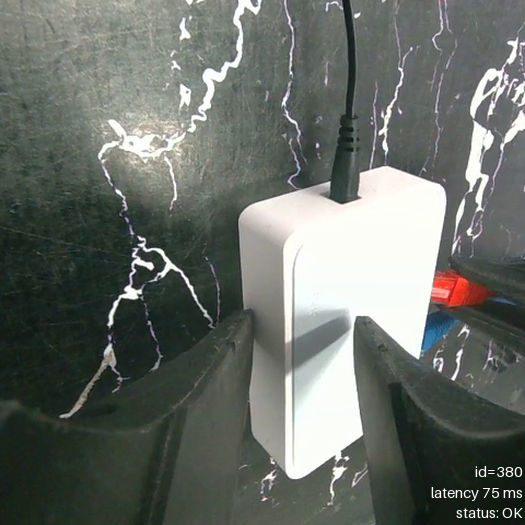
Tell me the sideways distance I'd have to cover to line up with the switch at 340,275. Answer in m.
0.012 right

